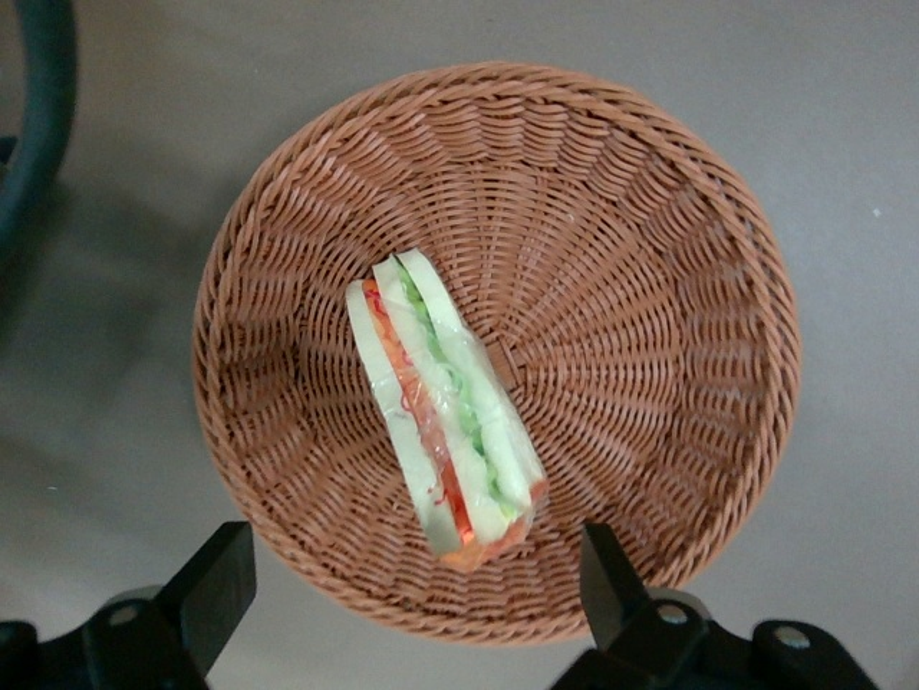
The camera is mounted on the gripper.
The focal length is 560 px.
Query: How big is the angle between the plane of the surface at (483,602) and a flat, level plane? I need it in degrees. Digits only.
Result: 56
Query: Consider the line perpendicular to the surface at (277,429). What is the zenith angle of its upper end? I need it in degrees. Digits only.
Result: 60
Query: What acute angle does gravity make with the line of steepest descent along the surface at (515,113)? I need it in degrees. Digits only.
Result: 30
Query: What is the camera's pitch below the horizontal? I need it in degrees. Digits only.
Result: 77
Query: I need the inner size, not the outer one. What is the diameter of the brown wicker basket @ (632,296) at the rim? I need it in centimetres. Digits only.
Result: 27.2
